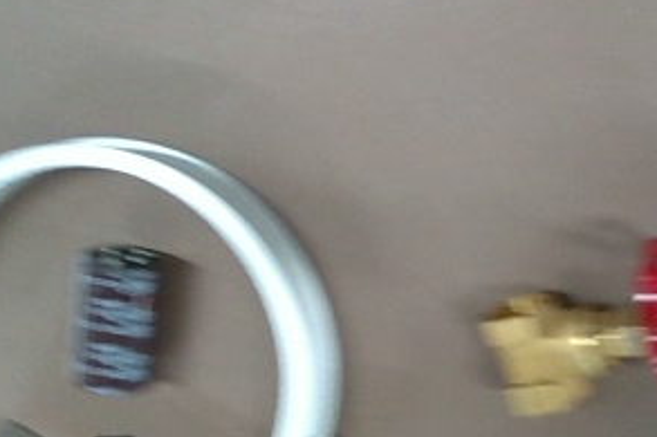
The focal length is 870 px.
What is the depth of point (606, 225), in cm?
29.0
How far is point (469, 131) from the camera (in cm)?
29.3
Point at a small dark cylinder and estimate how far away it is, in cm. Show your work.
Location: (119, 314)
Opposite edges: (112, 393), (120, 247)
Span in pixels = sqrt((120 - 112)^2 + (393 - 247)^2) = 146 px
True span: about 5.0 cm
Depth = focal length * true span / span in pixels = 870 * 5.0 / 146 = 29.8 cm
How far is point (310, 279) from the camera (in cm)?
30.6
